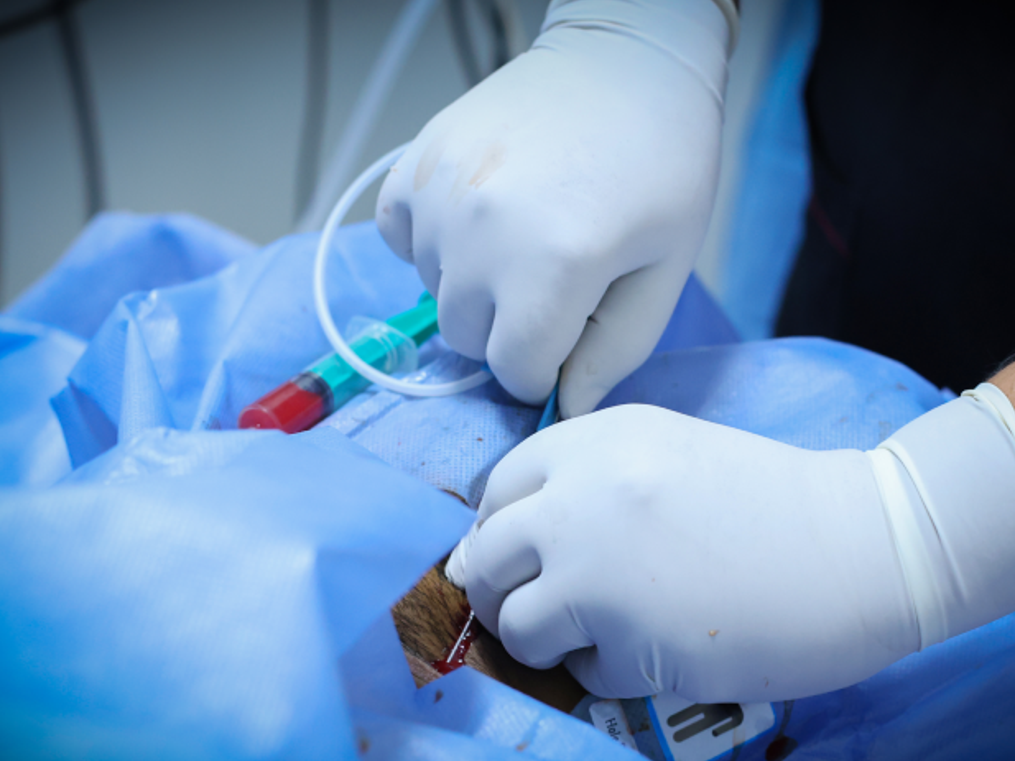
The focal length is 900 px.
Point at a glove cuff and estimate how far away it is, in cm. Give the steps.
Position in the image: (971, 516)
Opposite edges: (948, 405), (994, 618)
Apparent size = sqrt((994 - 948)^2 + (618 - 405)^2) = 218 px
True size: about 6.5 cm
Depth = focal length * true size / apparent size = 900 * 6.5 / 218 = 26.8 cm
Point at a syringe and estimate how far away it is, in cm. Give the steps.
Position in the image: (342, 377)
Opposite edges: (241, 428), (438, 313)
Apparent size = sqrt((438 - 241)^2 + (428 - 313)^2) = 228 px
True size: about 9.3 cm
Depth = focal length * true size / apparent size = 900 * 9.3 / 228 = 36.7 cm
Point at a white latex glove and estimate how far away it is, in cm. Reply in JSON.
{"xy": [755, 548], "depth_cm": 27.2}
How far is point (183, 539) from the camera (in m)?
0.217
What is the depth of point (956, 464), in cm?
26.9
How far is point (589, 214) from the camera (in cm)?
31.3
